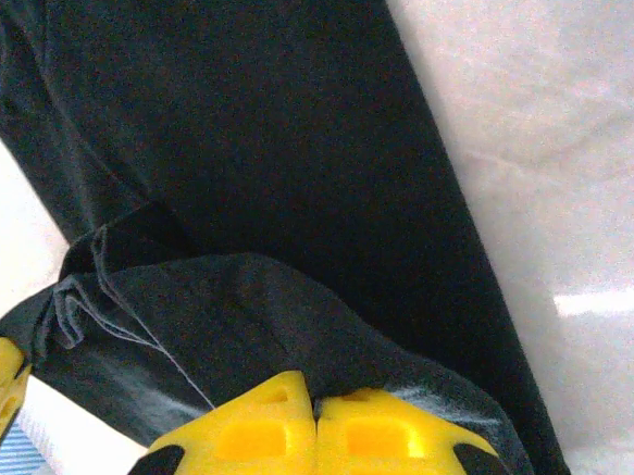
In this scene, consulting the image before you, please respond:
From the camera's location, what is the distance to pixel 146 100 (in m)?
0.17

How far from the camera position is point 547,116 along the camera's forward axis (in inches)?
4.28

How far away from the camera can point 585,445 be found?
150 millimetres

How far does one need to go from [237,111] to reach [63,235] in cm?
15.9

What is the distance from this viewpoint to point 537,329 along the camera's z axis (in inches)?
5.42

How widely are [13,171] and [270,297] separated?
21.9 centimetres

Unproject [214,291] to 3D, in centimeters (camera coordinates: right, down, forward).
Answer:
(-3.3, 1.8, 13.9)

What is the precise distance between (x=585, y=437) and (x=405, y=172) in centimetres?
11.2

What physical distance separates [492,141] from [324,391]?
0.08 m

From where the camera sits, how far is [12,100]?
20.6 centimetres

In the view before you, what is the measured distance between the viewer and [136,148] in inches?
7.07

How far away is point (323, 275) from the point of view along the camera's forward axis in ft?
0.54

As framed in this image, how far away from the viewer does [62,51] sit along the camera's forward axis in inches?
6.89

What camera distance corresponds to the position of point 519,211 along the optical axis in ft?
0.40

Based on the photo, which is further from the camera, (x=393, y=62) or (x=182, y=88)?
(x=182, y=88)

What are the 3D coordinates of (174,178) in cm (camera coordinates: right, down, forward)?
(-6.0, -2.5, 17.8)

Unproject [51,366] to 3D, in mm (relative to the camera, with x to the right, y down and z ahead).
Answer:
(-129, 63, 204)

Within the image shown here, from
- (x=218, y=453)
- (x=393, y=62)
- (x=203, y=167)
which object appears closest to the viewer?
(x=218, y=453)

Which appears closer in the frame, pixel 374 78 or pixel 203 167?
pixel 374 78

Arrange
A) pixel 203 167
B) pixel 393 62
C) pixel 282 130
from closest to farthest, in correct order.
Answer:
pixel 393 62, pixel 282 130, pixel 203 167

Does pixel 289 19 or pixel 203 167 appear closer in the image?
pixel 289 19

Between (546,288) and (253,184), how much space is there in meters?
0.10
